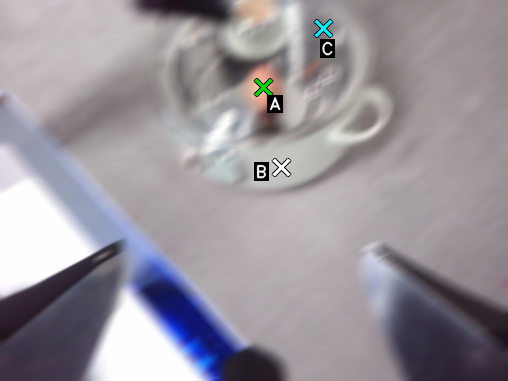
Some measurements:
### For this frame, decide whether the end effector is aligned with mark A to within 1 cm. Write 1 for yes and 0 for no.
0

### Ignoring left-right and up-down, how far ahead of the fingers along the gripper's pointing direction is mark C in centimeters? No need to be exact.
About 36 cm.

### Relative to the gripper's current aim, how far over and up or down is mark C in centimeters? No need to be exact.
Right by 9 cm, then up by 7 cm.

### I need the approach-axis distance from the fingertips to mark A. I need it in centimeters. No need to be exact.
About 35 cm.

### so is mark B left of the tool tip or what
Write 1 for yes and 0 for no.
0

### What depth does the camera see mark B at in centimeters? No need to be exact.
About 41 cm.

